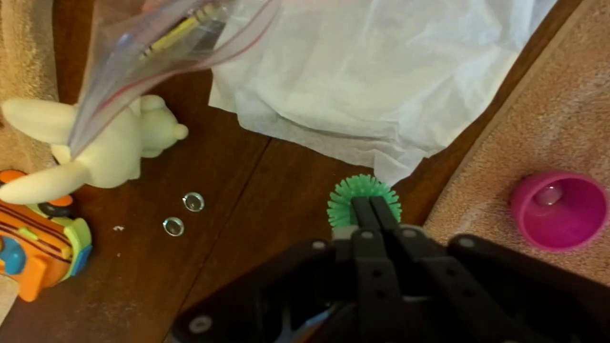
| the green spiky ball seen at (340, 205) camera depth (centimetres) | 17.8 |
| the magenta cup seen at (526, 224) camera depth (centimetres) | 26.7 |
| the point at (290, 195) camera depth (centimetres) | 30.2 |
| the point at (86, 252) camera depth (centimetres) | 34.0 |
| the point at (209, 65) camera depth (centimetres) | 26.4 |
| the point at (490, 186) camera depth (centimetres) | 27.6 |
